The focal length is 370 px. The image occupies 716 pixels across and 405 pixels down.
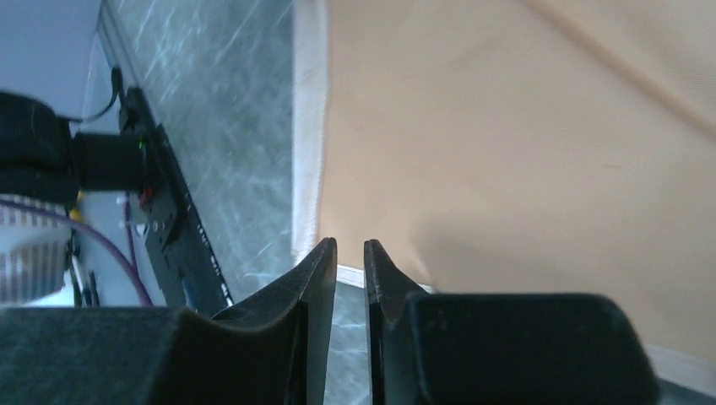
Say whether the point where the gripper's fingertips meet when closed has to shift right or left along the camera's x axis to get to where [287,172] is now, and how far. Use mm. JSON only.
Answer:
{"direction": "left", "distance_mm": 46}

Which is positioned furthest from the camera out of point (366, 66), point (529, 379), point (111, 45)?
point (111, 45)

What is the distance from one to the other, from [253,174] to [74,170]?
0.636 ft

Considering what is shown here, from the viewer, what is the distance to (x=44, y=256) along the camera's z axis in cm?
65.8

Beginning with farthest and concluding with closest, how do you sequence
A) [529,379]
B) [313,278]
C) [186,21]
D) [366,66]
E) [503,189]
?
[186,21], [366,66], [503,189], [313,278], [529,379]

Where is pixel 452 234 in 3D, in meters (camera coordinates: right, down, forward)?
(0.039, 0.015, 0.165)

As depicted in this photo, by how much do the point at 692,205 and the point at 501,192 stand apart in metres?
0.059

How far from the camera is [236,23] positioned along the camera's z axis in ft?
0.928

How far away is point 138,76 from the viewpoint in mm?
440

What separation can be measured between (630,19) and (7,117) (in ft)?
1.371

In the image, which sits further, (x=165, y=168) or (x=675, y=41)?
(x=165, y=168)

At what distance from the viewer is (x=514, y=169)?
0.478 ft

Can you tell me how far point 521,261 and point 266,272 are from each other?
0.603 ft

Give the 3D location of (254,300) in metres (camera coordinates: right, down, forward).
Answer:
(-0.026, 0.023, 0.085)

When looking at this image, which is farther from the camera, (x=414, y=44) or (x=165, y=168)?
(x=165, y=168)

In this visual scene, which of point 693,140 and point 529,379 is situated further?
point 693,140

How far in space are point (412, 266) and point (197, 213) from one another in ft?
0.802

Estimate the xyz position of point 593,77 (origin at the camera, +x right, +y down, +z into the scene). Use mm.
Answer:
(80, -43, 126)

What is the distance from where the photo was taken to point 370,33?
7.59 inches

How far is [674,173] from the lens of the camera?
0.370 feet

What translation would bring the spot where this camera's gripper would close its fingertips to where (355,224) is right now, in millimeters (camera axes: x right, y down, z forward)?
(0, -5, 57)

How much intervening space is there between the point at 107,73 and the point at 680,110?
24.66 inches

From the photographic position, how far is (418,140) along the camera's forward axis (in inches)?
6.92

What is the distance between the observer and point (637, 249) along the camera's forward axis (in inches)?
4.72

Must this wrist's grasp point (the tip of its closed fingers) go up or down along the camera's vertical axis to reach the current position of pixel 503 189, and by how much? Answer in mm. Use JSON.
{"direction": "up", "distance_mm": 23}

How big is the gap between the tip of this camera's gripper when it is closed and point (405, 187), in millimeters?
49

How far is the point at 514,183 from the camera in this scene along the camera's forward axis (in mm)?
146
